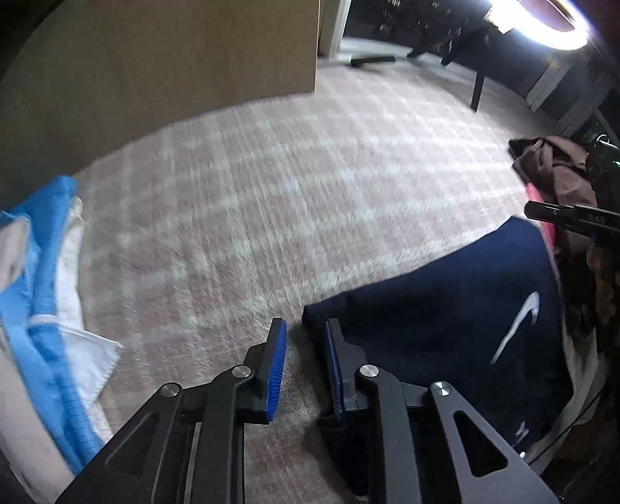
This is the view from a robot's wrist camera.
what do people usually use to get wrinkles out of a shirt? an iron
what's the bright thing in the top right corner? a glowing light
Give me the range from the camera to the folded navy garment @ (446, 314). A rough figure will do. Approximately 123mm.
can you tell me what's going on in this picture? a black gripper with blue pads is reaching toward a dark navy cloth on a checked surface, with more fabric piled at the left and right.
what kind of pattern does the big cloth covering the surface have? a pale checked pattern
